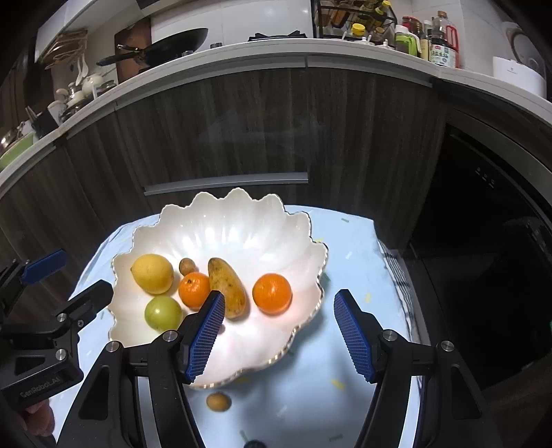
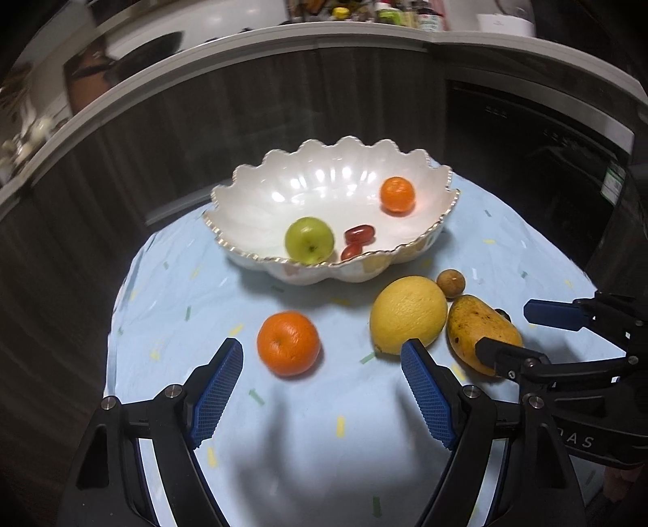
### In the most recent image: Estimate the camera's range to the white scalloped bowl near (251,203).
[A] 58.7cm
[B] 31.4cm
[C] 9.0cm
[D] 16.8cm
[B] 31.4cm

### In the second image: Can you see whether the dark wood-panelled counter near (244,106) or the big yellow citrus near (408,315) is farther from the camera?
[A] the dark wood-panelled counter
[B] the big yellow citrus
[A] the dark wood-panelled counter

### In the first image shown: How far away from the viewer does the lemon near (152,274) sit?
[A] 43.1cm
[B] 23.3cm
[B] 23.3cm

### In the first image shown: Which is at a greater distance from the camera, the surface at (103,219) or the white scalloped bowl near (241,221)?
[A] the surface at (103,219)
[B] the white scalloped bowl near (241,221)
[A] the surface at (103,219)

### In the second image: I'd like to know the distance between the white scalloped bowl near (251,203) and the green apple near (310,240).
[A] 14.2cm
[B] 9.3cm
[A] 14.2cm

